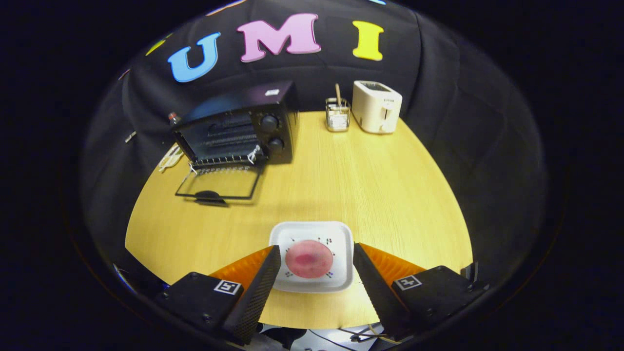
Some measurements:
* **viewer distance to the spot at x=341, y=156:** 17.0 inches
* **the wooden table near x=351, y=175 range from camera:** 15.3 inches
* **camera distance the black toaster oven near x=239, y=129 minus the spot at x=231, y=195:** 4.0 inches
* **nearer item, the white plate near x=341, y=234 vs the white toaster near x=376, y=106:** the white plate
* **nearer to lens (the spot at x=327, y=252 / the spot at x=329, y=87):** the spot at x=327, y=252
